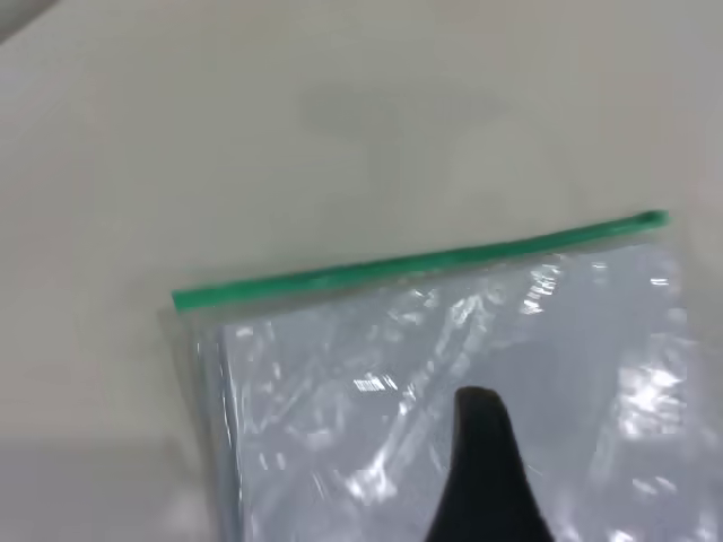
Query: distance the bag seen at 339,395 and the surface at 15,394
Give it in m.
Result: Approximately 0.152 metres.
Query: Would the bag seen at 339,395 be more than 0.2 metres from the camera in this shot?
Result: yes
Query: What's the distance to the zipper seen at 418,262 from the camera position in m?
Result: Its depth is about 0.390 metres.
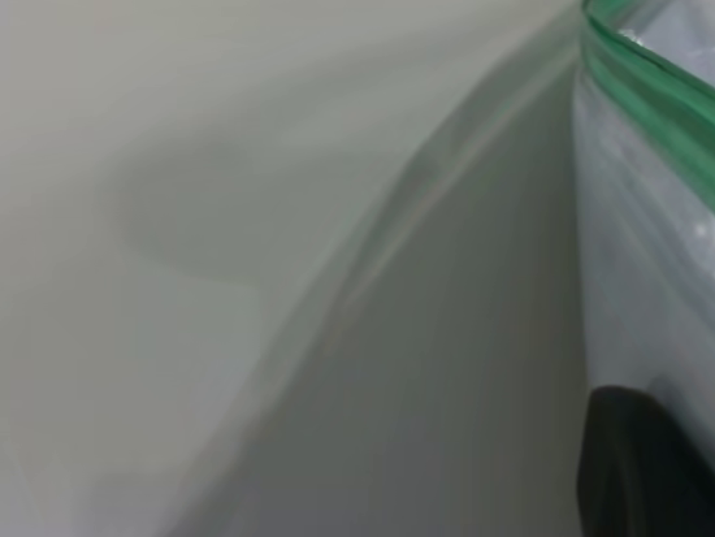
Query: distance the surface at 63,359 and the surface at 11,460
Give it in m.
Result: Approximately 0.023 metres.
Query: Would the surface at 185,237 be more than 0.09 metres from the camera in this shot?
Result: yes
Query: What's the distance to the surface at 100,351 from the camera position in m?
Result: Its depth is about 0.177 metres.
